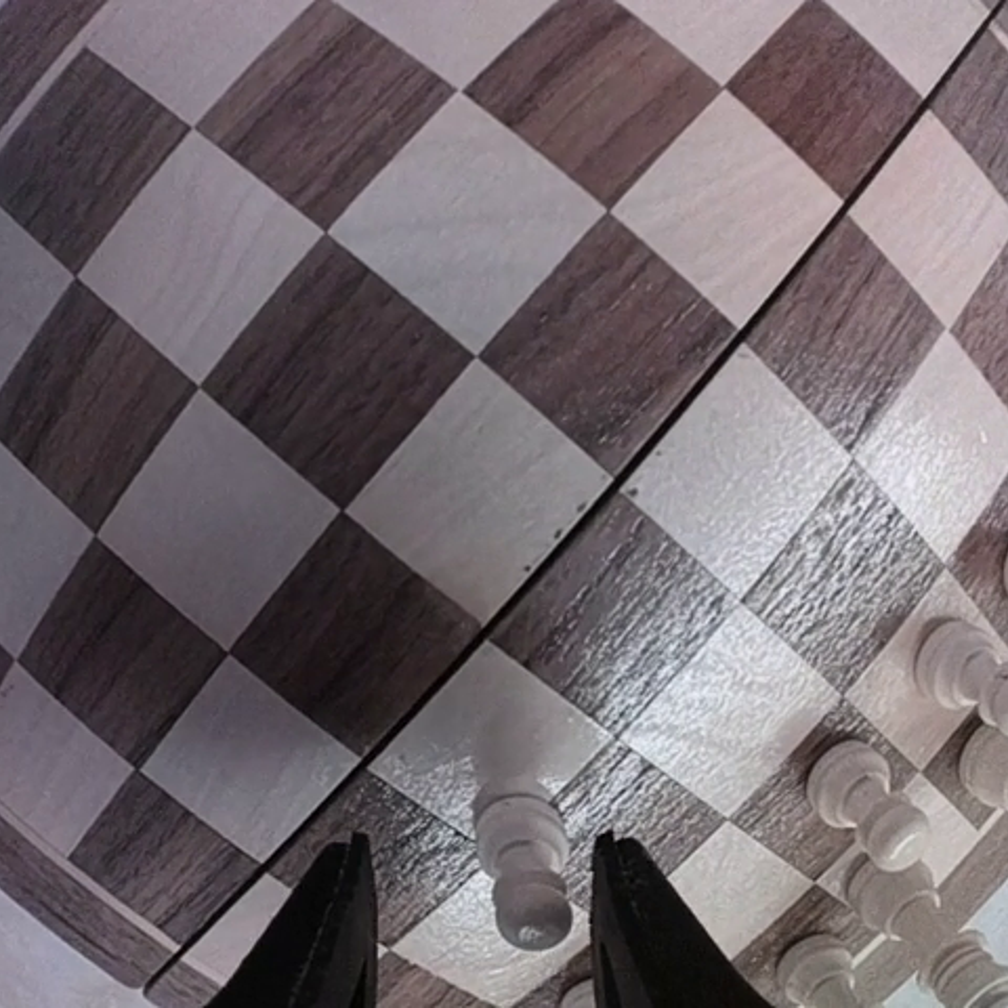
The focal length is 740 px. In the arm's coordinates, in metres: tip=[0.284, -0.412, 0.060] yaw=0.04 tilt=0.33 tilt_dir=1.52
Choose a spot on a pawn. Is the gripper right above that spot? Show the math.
Pawn: at (958, 670)
Going straight down, the gripper lands at: (476, 788)
Error right in the picture ~ 0.085 m
Error up in the picture ~ 0.018 m
Picture right, in the arm's axes = (cos(yaw), sin(yaw)) = (cos(0.04), sin(0.04)) = (0.999, 0.040)
Picture up, in the arm's axes = (-sin(yaw), cos(yaw)) = (-0.040, 0.999)
Move = error right * picture right + error up * picture up = 0.085 * (0.999, 0.040) + 0.018 * (-0.040, 0.999) = (0.084, 0.021) m
Goal = tip + move = (0.284, -0.412) + (0.084, 0.021) = (0.368, -0.391) m
Distance to move = sqrt(0.084**2 + 0.021**2) = 0.087 m
Lined up (within 0.02 m)? 0.087 >= 0.02, so no
